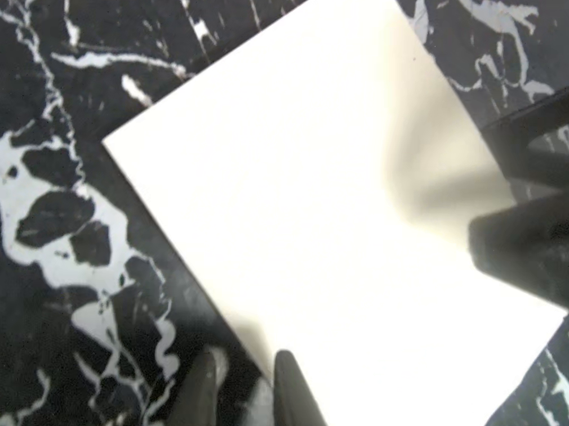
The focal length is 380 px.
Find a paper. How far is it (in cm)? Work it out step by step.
Position in the image: (312, 172)
Endpoints: (235, 51), (486, 420)
Span in pixels = √((486 - 235)² + (420 - 51)²) = 446 px
Real span ≈ 14.1 cm
Distance from the camera = focal length × real span / span in pixels = 380 × 14.1 / 446 = 12.0 cm
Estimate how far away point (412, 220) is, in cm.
12.3
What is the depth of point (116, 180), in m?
0.095
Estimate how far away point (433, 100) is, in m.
0.133
